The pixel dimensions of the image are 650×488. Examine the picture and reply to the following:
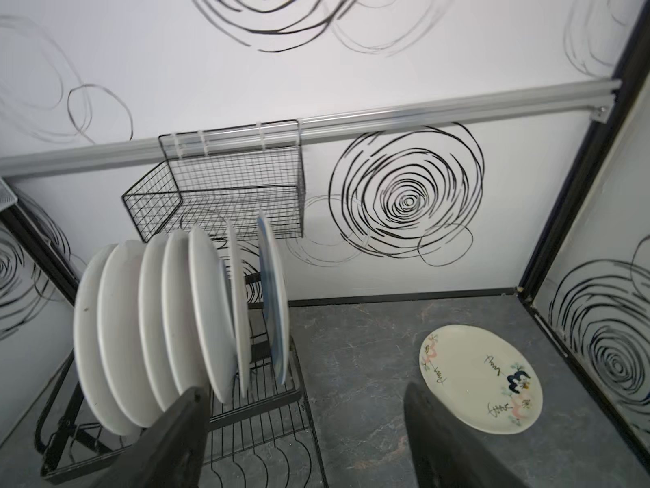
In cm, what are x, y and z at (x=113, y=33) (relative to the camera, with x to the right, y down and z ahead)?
(-34.7, -32.3, 41.9)

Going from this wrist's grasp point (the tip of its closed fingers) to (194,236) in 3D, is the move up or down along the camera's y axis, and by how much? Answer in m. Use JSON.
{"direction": "up", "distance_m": 0.057}

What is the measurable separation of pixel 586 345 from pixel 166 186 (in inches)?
35.73

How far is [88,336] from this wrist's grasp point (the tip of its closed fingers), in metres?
0.22

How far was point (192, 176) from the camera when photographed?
0.54m

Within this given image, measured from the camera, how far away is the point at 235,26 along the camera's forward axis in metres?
0.42

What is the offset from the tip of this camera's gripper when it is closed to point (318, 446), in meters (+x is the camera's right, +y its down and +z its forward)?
(-0.005, 0.271, 0.371)

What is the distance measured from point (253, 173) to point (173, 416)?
508mm

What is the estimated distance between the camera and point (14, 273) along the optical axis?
57.9cm

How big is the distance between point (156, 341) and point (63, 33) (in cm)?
53.2

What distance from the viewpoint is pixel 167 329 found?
215 millimetres

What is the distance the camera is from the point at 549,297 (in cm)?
68.0

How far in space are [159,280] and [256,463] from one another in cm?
38.3

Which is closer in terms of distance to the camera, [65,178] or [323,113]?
[323,113]

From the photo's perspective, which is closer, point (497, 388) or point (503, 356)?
point (497, 388)

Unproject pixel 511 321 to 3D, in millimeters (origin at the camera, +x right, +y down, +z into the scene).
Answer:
(408, 161, 637)

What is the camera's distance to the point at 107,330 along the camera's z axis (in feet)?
0.68

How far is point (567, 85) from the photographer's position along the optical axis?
475 mm

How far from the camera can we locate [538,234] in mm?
650

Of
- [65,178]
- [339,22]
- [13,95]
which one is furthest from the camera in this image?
[65,178]

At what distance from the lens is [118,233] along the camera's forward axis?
649 millimetres

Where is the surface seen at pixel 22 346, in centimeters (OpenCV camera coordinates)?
(-70.9, 22.5, 58.5)

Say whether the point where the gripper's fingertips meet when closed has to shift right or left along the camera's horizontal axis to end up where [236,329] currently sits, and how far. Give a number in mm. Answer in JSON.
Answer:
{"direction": "left", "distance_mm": 77}

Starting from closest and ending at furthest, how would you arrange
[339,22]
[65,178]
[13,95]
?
[339,22], [13,95], [65,178]

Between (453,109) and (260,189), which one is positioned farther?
(260,189)

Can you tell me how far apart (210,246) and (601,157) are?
26.42 inches

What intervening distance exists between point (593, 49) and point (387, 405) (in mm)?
642
